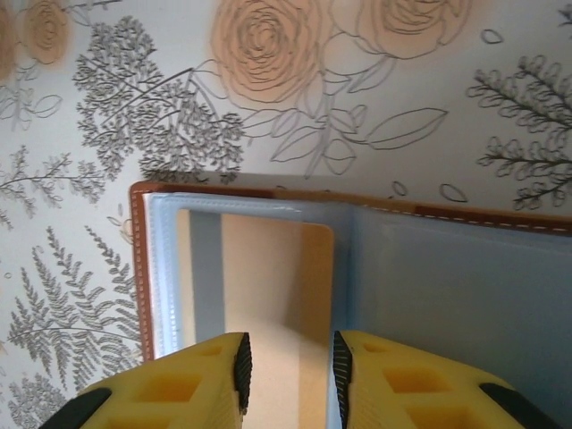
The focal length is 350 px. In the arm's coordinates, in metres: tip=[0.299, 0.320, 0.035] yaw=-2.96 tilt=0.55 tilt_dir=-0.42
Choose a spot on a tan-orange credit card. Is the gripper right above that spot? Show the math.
Tan-orange credit card: at (268, 268)
Spot straight below the gripper: (306, 333)
Error right in the picture ≈ -0.011 m
Error up in the picture ≈ 0.018 m
Picture right, in the arm's axes = (cos(yaw), sin(yaw)) = (cos(-2.96), sin(-2.96)) = (-0.984, -0.181)
Picture up, in the arm's axes = (-sin(yaw), cos(yaw)) = (0.181, -0.984)
Move = error right × picture right + error up × picture up = -0.011 × (-0.984, -0.181) + 0.018 × (0.181, -0.984) = (0.014, -0.016) m
New position = tip + move = (0.299, 0.320) + (0.014, -0.016) = (0.313, 0.304) m
Length of the move = √(0.014² + (-0.016)²) = 0.021 m
Lined up (within 0.02 m)? 0.021 ≥ 0.02, so no
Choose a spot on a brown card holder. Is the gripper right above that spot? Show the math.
Brown card holder: at (138, 268)
Spot straight below the gripper: (306, 333)
Error right in the picture ≈ -0.071 m
Error up in the picture ≈ 0.011 m
Picture right, in the arm's axes = (cos(yaw), sin(yaw)) = (cos(-2.96), sin(-2.96)) = (-0.984, -0.181)
Picture up, in the arm's axes = (-sin(yaw), cos(yaw)) = (0.181, -0.984)
Move = error right × picture right + error up × picture up = -0.071 × (-0.984, -0.181) + 0.011 × (0.181, -0.984) = (0.072, 0.002) m
New position = tip + move = (0.299, 0.320) + (0.072, 0.002) = (0.371, 0.322) m
Length of the move = √(0.072² + 0.002²) = 0.072 m
Lined up (within 0.02 m)? 0.072 ≥ 0.02, so no
